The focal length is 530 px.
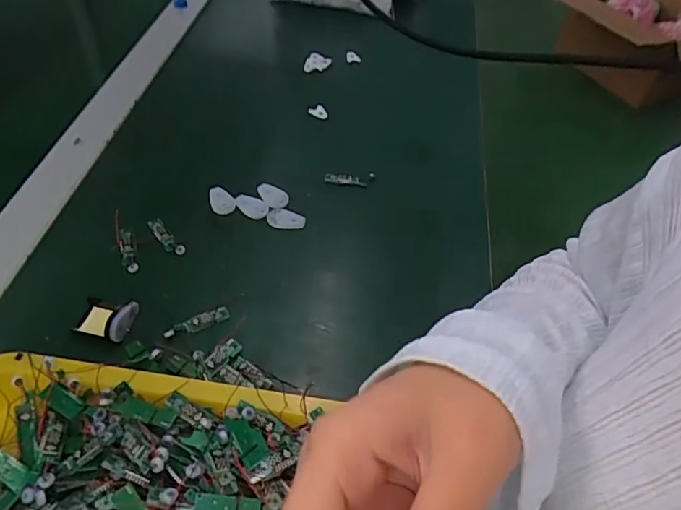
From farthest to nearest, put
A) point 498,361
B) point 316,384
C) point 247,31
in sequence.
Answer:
point 247,31 → point 316,384 → point 498,361

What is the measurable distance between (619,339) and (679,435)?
0.054 m

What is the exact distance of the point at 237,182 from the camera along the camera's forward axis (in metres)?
0.646

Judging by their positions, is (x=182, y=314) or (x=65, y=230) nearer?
(x=182, y=314)

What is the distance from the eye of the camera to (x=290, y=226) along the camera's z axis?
501 millimetres

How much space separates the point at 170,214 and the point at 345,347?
0.214 meters

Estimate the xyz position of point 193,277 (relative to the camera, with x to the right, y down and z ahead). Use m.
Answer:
(-0.124, 0.019, 0.445)

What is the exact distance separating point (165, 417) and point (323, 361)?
0.402 ft

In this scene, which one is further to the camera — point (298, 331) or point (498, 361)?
point (298, 331)

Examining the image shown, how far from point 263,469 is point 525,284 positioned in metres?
0.184

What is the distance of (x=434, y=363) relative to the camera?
175mm

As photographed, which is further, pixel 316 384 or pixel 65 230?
pixel 65 230

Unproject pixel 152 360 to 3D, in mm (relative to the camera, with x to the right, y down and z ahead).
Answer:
(-140, 79, 393)

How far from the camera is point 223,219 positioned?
0.501 meters

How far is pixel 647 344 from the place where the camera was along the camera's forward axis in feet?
0.701

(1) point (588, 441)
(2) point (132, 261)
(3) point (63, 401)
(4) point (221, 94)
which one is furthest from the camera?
(4) point (221, 94)

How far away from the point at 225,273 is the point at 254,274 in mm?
25

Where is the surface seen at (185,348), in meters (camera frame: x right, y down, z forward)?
(-0.119, 0.072, 0.405)

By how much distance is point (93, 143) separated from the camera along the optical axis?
0.560 metres

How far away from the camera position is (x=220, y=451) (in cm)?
31.3

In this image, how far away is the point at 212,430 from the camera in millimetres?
328

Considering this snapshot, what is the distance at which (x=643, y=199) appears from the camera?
257 millimetres

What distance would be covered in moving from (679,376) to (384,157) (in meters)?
0.494
